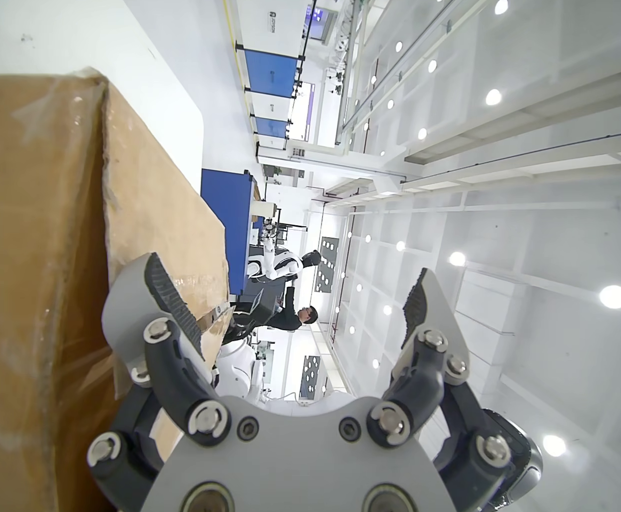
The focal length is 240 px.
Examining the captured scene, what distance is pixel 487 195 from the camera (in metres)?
6.171

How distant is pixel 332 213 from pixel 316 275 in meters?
2.626

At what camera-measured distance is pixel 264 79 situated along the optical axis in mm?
4061

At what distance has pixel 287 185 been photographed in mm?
9133

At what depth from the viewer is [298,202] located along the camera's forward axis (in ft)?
30.496

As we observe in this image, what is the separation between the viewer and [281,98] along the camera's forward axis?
181.87 inches

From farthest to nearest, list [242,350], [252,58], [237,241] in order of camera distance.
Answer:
[252,58]
[237,241]
[242,350]

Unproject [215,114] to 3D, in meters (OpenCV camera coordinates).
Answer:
(-1.216, -1.806, 2.988)

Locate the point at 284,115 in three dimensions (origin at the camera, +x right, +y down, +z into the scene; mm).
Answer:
(-579, -3080, 5242)

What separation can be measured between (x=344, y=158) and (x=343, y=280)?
4.998 metres

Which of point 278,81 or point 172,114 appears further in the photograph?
point 278,81

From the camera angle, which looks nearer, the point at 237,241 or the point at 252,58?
the point at 237,241

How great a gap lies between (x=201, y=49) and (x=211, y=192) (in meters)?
2.168

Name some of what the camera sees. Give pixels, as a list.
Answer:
- box (48,244)

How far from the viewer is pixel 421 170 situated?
781.5 centimetres

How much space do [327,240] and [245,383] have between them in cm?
959.0

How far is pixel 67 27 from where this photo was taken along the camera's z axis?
0.680 ft

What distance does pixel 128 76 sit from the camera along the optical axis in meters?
0.329
